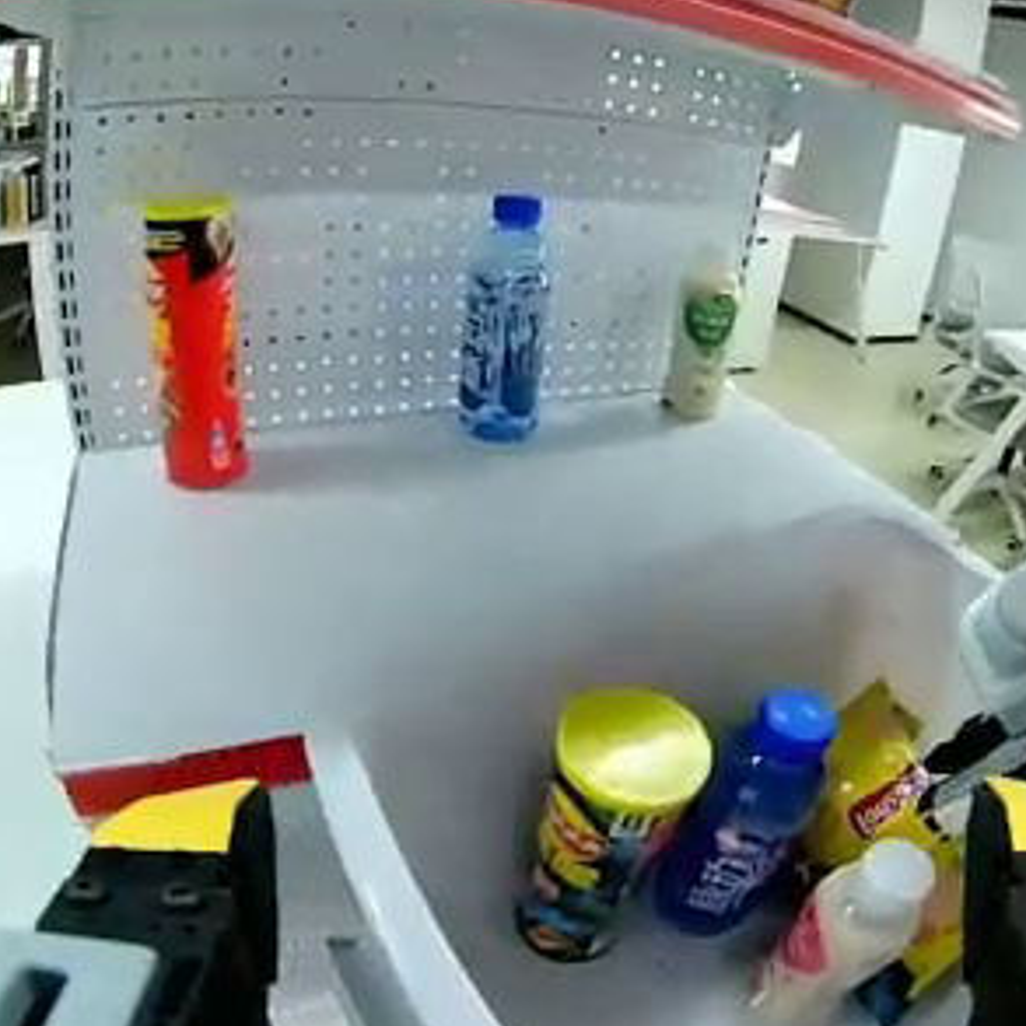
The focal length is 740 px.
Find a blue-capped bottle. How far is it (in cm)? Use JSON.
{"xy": [505, 309], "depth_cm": 58.4}
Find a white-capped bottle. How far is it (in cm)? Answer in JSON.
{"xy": [856, 922], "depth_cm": 29.0}
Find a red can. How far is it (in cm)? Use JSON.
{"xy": [187, 236], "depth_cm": 41.0}
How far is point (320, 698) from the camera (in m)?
0.27
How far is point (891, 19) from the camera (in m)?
3.76
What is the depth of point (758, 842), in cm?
34.6
